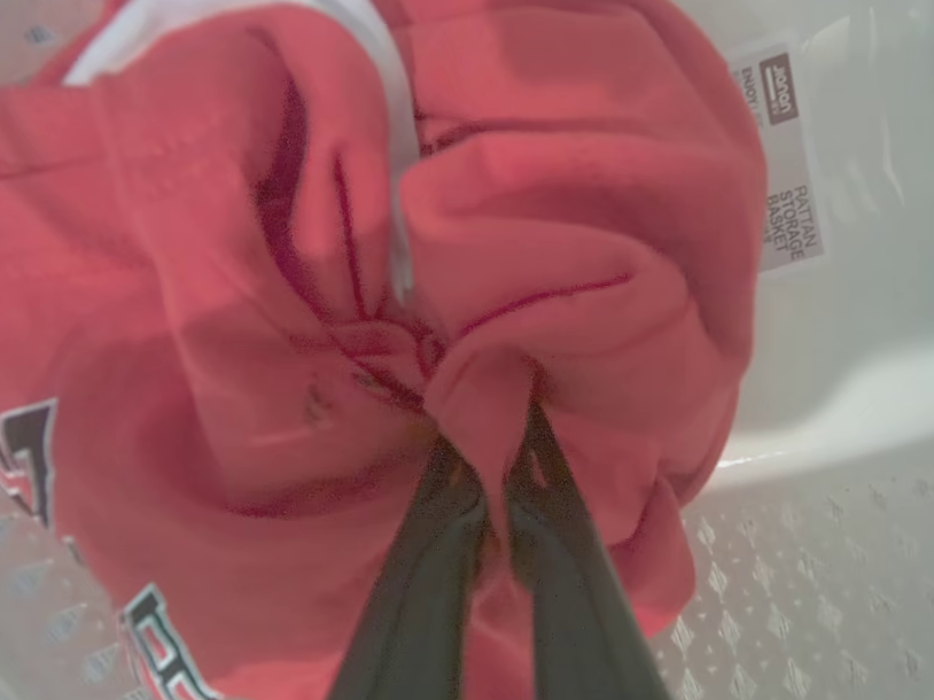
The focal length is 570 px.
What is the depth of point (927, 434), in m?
0.173
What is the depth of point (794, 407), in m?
0.178
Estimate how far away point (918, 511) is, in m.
0.165
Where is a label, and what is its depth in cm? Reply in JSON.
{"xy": [788, 169], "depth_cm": 15.5}
